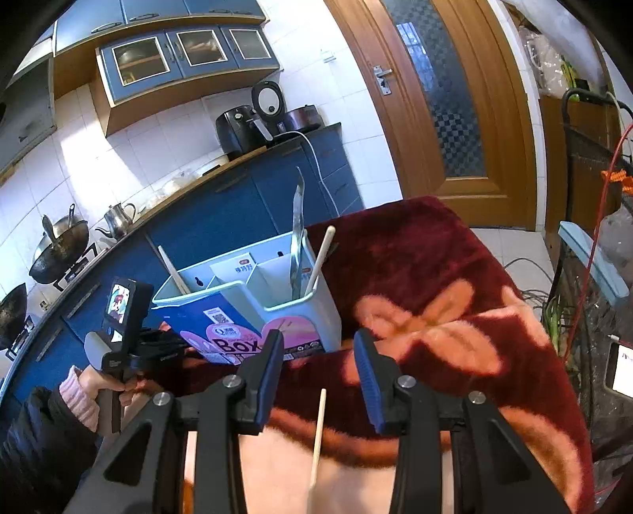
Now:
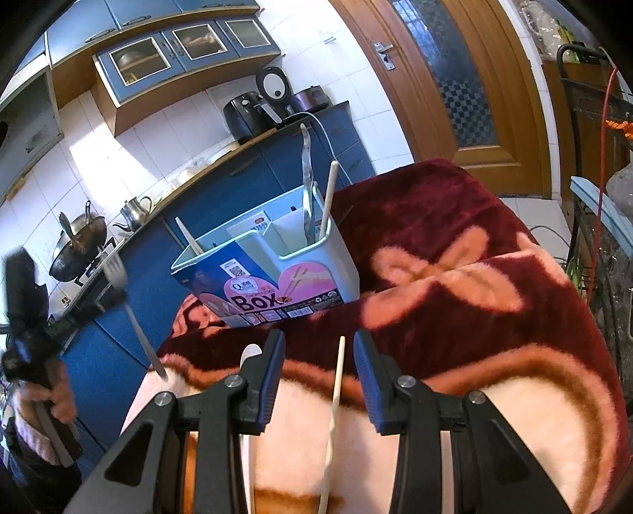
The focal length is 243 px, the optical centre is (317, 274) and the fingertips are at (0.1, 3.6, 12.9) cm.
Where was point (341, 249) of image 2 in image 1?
[325, 296]
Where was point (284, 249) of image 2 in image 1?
[269, 299]
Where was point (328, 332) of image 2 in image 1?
[309, 382]
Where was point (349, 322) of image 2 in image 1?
[329, 375]
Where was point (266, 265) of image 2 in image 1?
[250, 315]
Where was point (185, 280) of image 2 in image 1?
[166, 316]
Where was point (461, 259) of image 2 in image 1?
[444, 313]
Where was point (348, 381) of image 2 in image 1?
[329, 434]
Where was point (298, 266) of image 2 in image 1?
[283, 319]
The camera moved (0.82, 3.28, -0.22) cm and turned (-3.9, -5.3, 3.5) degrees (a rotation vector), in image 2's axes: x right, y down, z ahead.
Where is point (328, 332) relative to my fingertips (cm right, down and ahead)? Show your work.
Same point in image 1: (309, 382)
Lens distortion: too large to triangulate
Depth by eye ≈ 22.1 cm
Right of the camera ≈ 1.1 cm
Down from the camera ≈ 5.4 cm
From the fingertips = (right, down, depth) - fingertips = (1.1, 5.4, 22.1) - (0.1, 3.6, 12.9) = (1.0, 1.8, 9.2) cm
Between the fingers? no
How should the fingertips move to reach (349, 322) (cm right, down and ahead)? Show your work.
Same point in image 1: (329, 375)
Lens distortion: too large to triangulate
Depth by eye ≈ 21.8 cm
Right of the camera = (x - centre x) * depth / focal length = (349 - 317) * 21.8 / 243 = 2.9 cm
Down from the camera = (y - centre y) * depth / focal length = (322 - 274) * 21.8 / 243 = 4.3 cm
From the fingertips = (right, down, depth) - fingertips = (2.9, 4.3, 21.8) - (0.1, 3.6, 12.9) = (2.8, 0.7, 8.9) cm
Between the fingers? no
